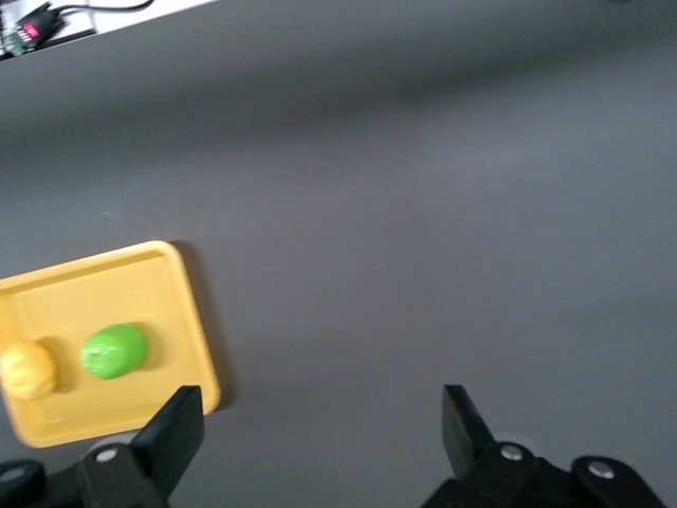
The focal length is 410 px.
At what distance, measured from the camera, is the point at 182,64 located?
566mm

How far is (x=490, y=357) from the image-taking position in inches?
22.68

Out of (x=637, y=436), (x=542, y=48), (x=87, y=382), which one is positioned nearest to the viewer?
(x=542, y=48)

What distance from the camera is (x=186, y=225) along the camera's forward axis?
591mm

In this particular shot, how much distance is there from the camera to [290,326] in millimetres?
595

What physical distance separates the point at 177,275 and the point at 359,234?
0.261 metres

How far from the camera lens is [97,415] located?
0.635 m

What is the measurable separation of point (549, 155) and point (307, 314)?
0.395 m

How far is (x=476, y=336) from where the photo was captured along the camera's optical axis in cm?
57.4

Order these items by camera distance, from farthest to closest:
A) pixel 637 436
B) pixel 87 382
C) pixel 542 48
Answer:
1. pixel 87 382
2. pixel 637 436
3. pixel 542 48

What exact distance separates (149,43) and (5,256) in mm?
389

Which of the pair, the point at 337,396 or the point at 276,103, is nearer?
the point at 276,103

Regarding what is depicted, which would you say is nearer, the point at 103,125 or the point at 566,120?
the point at 566,120

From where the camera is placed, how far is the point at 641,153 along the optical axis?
1.740 feet

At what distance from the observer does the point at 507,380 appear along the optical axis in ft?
1.897

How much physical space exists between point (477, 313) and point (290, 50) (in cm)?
44.4

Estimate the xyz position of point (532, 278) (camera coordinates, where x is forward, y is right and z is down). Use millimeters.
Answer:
(559, 262, 32)

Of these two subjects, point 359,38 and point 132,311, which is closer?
point 359,38

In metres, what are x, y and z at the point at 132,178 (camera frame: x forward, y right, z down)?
(0.590, -0.302, -0.112)

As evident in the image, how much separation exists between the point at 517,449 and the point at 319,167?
0.498 m

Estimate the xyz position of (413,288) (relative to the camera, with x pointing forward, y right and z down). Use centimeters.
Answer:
(57.4, 10.0, 4.6)

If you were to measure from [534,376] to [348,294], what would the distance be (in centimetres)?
28.7

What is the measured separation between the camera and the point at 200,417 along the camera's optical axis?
5.91 inches
